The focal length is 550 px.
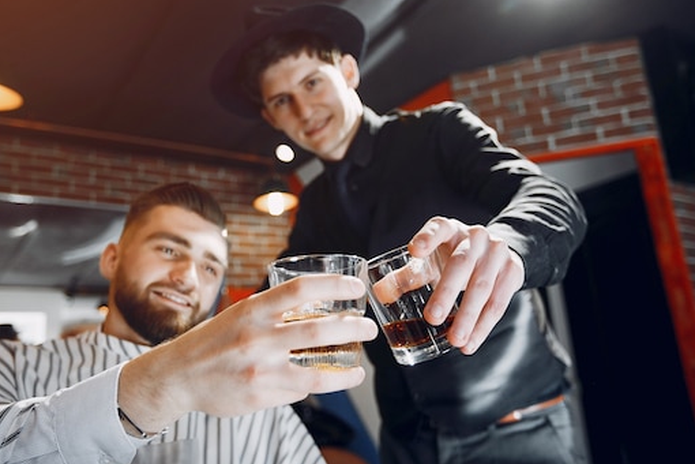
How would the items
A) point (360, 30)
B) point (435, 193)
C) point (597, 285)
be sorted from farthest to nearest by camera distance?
point (597, 285) > point (360, 30) > point (435, 193)

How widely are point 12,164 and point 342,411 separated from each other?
9.48ft

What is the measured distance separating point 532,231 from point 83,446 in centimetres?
61

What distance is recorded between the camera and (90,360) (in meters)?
1.11

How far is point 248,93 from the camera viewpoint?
1204 mm

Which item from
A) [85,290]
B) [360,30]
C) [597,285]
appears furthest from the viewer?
[597,285]

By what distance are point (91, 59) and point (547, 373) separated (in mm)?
2855

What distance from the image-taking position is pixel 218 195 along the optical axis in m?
1.63

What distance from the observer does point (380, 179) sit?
1016 mm

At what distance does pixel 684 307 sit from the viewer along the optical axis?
2.86 meters

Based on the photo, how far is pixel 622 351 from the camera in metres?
2.93

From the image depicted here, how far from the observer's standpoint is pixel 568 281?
2805mm

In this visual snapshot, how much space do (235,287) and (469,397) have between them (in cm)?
84

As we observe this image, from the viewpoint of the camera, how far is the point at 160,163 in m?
3.81

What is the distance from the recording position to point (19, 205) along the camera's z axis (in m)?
3.37

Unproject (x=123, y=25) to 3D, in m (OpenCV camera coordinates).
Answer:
(-1.14, -1.05, 2.74)

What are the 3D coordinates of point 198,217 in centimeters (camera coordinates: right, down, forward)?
(-37, -4, 134)

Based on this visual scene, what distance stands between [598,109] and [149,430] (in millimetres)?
2889

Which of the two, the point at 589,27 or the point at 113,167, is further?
the point at 113,167

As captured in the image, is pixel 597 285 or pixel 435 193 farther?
pixel 597 285

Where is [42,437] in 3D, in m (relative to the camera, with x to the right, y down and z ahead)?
(-0.32, 0.21, 0.55)

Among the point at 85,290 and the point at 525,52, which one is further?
the point at 525,52

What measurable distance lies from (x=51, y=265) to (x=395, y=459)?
2.63 m
